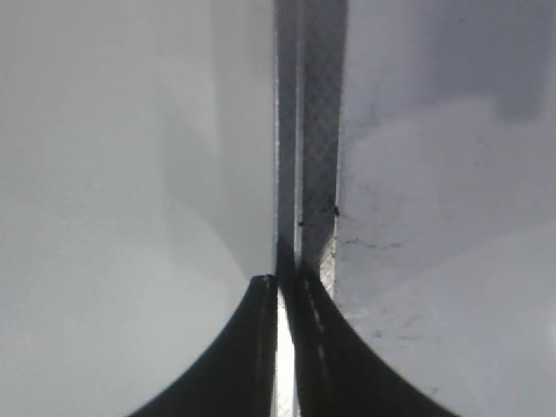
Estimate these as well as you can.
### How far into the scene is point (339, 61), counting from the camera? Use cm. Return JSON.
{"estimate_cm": 10.1}

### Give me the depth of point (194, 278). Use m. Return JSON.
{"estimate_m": 0.132}

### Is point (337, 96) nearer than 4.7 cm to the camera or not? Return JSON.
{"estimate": false}

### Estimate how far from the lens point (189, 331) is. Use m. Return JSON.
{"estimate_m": 0.139}

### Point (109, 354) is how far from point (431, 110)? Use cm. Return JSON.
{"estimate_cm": 12.4}

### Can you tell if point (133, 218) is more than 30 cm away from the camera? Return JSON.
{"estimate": false}

